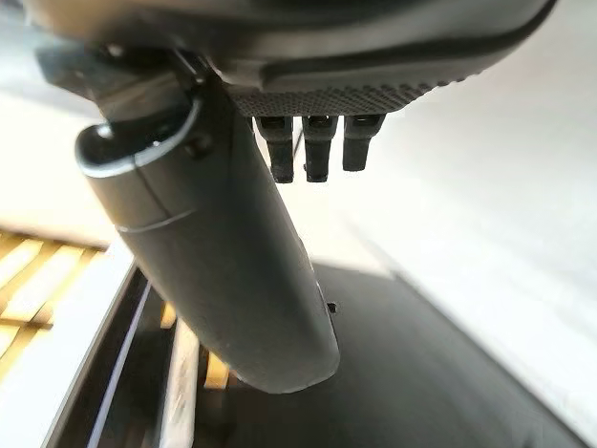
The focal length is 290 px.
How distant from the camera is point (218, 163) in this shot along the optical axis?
5.6cm

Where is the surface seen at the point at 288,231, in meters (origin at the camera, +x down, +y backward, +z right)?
(0.002, -0.075, -0.002)

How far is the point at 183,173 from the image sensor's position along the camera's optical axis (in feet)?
0.179

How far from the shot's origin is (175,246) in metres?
0.060

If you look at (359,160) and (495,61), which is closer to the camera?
(495,61)

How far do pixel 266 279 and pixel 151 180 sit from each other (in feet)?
0.108

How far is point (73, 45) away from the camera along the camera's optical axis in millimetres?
47

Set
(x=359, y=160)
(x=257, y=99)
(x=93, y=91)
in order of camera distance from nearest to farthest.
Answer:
(x=93, y=91)
(x=257, y=99)
(x=359, y=160)

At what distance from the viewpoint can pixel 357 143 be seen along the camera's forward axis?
150 mm

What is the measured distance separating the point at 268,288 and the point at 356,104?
55 millimetres

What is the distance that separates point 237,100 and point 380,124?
0.075 metres

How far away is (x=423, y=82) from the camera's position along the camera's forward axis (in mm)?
65

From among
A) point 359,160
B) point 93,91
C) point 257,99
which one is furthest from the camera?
point 359,160

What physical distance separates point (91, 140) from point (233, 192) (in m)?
0.027

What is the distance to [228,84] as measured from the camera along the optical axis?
0.059 meters

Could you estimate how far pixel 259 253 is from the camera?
0.218ft

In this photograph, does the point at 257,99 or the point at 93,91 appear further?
the point at 257,99

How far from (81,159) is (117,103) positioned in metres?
0.013

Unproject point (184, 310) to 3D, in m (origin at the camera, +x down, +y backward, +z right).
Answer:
(0.022, -0.070, -0.028)

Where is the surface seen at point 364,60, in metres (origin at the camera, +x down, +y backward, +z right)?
(-0.030, -0.055, 0.012)

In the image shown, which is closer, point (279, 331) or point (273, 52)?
point (273, 52)

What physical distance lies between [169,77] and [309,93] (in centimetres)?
3.2

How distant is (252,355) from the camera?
77 millimetres
